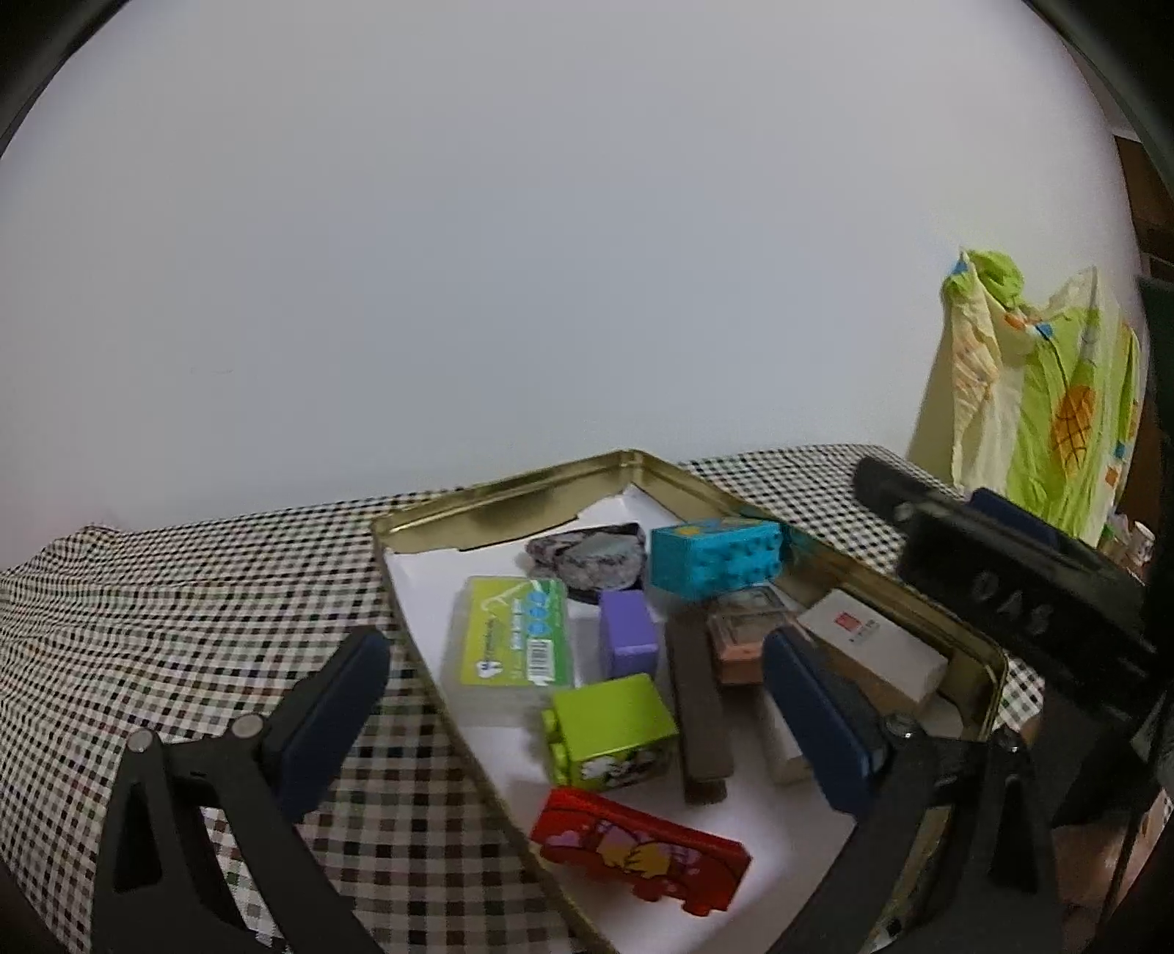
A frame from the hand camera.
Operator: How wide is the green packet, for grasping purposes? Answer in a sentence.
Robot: The span of the green packet from edge to edge is 4.3 cm.
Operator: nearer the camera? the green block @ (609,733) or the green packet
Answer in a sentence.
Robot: Looking at the green block @ (609,733) and the green packet, what sits nearer the lens is the green block.
